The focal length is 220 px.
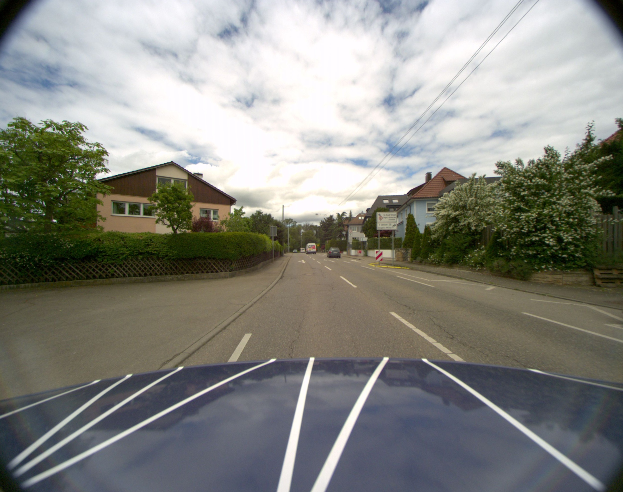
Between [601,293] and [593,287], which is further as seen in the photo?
[593,287]

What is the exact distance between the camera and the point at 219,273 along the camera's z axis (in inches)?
418

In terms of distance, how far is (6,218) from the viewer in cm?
776

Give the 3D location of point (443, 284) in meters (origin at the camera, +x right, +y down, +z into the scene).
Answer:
(5.75, 1.59, 9.60)

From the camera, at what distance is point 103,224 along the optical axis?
1748 centimetres

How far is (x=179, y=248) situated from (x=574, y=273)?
16.0 m

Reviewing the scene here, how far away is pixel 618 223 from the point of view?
850 cm

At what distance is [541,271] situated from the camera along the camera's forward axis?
8.71m

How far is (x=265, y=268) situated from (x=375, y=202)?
36952 millimetres

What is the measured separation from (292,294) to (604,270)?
1144 cm

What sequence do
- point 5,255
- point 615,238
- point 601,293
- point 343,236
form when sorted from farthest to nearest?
point 343,236, point 615,238, point 5,255, point 601,293

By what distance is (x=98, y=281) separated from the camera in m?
9.28

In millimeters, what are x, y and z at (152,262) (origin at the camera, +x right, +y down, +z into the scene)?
(-7124, 609, 9757)

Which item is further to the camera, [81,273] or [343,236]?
[343,236]

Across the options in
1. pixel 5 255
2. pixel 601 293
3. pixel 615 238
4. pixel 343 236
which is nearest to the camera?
pixel 601 293

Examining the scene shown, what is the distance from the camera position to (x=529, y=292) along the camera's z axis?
794 cm

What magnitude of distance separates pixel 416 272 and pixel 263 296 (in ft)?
35.2

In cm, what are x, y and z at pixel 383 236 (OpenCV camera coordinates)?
(1013, -177, 3105)

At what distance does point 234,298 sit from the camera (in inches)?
285

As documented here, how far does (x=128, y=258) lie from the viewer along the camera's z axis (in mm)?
9417

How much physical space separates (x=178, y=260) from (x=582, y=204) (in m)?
16.3

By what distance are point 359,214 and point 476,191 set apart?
172 ft

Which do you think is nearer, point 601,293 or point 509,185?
point 601,293
